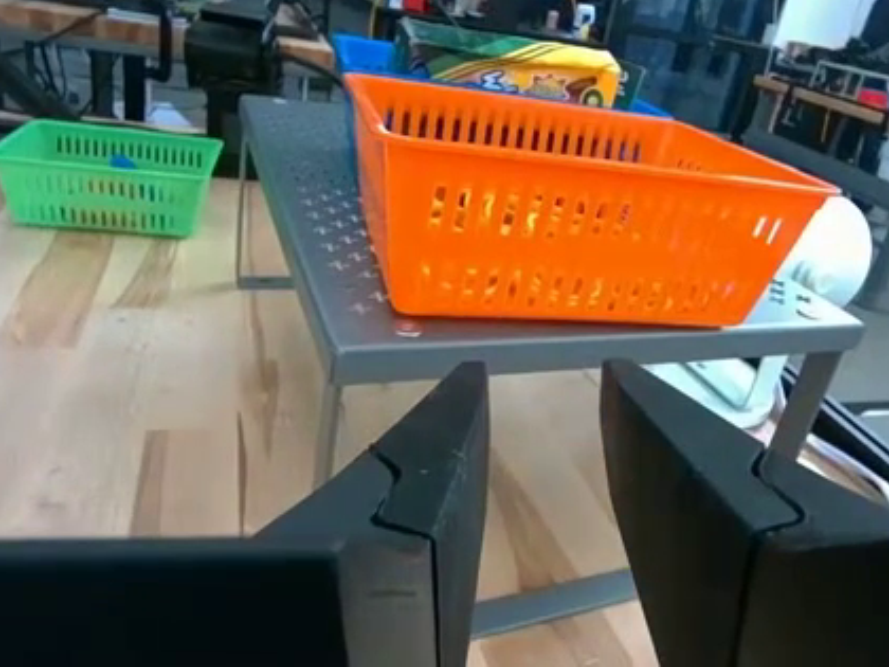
Relative to my fingers, the grey stand at (382, 348) is on my left.
Measured from the fingertips in the gripper frame, the orange-red basket at (561, 212) lies one centimetre right, zero centimetres up and eleven centimetres forward.
Along where the gripper points, the separation between its tips and the grey stand at (382, 348) is eight centimetres.
